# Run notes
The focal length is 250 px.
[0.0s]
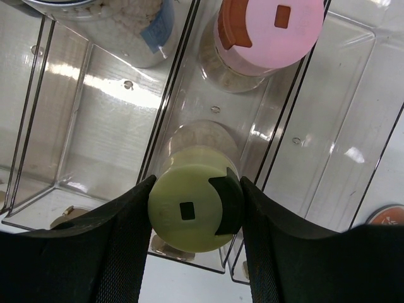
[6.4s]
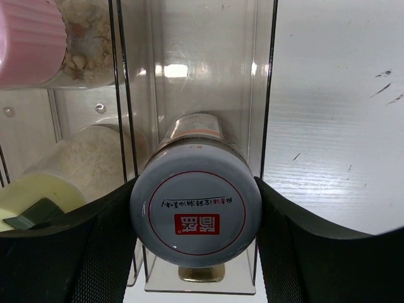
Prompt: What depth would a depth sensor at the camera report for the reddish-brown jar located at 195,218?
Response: approx. 4.3 in

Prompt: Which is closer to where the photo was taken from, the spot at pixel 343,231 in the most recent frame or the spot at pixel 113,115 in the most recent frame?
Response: the spot at pixel 343,231 in the most recent frame

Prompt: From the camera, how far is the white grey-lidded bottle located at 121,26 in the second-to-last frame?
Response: approx. 4.2 in

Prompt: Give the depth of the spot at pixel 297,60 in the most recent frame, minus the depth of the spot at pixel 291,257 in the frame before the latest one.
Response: 4.9 in

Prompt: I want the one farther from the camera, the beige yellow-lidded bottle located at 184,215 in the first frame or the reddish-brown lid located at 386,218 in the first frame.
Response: the reddish-brown lid

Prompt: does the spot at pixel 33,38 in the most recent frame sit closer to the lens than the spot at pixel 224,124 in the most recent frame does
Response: yes

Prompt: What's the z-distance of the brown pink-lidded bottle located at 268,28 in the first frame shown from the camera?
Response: approx. 4.4 in

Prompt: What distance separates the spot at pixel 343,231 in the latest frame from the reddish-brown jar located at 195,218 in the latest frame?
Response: approx. 2.4 in

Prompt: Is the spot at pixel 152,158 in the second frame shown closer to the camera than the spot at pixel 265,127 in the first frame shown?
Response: yes

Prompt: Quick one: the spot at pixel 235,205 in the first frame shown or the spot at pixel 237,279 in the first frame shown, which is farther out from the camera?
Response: the spot at pixel 237,279 in the first frame shown

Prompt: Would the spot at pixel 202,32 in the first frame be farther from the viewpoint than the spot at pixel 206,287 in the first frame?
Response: no

